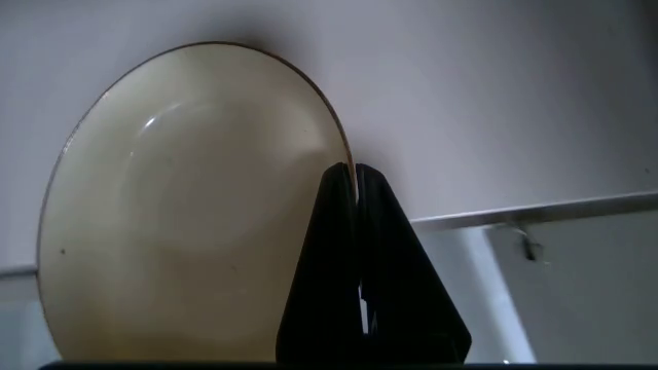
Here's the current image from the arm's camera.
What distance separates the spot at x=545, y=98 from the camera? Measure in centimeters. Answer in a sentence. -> Along the camera's viewing axis, the spot at x=545, y=98 is 19 cm out.
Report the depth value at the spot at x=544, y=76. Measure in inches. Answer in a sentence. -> Along the camera's viewing axis, the spot at x=544, y=76 is 7 in out.
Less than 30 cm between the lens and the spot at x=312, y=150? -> yes
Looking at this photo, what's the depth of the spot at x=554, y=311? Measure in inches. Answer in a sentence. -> Measured from the camera, the spot at x=554, y=311 is 12 in away.
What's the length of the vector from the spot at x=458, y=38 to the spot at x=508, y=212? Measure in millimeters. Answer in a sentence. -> A straight line from the spot at x=458, y=38 to the spot at x=508, y=212 would be 106 mm long.
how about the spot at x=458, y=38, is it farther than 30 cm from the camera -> no
